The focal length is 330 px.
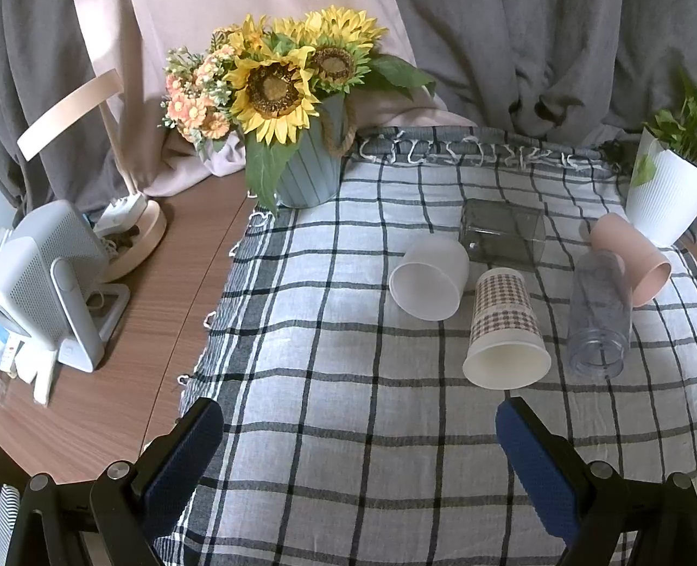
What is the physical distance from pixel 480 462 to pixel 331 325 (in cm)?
19.1

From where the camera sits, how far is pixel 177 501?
6.6cm

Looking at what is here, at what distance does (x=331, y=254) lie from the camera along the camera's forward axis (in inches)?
15.77

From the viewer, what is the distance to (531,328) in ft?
0.759

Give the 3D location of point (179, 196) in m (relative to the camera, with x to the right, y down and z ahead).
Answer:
(-0.328, -0.173, 0.577)

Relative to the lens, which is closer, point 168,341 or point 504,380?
point 504,380

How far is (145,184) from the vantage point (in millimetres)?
579

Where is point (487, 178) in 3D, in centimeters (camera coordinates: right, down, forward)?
(21.4, -16.5, 47.1)

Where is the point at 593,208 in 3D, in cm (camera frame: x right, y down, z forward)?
(38.0, -12.4, 41.0)

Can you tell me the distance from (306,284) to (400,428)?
7.44 inches

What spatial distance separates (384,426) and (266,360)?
0.431 ft

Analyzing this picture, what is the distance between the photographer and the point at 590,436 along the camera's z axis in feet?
0.710

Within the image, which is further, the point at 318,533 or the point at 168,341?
the point at 168,341

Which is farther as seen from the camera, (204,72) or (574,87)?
(574,87)

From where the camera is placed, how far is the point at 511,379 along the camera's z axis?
0.836 ft

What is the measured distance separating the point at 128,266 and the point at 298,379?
1.140 ft

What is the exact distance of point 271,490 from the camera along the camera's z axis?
23.2 cm

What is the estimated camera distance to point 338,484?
9.13 inches

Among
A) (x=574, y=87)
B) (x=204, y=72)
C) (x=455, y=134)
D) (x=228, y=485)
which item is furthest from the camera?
(x=455, y=134)

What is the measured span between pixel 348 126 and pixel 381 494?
41.8 centimetres

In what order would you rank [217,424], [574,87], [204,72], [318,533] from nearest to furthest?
[217,424]
[318,533]
[204,72]
[574,87]

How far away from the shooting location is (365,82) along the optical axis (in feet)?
1.417

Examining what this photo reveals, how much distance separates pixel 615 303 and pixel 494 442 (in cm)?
17.2
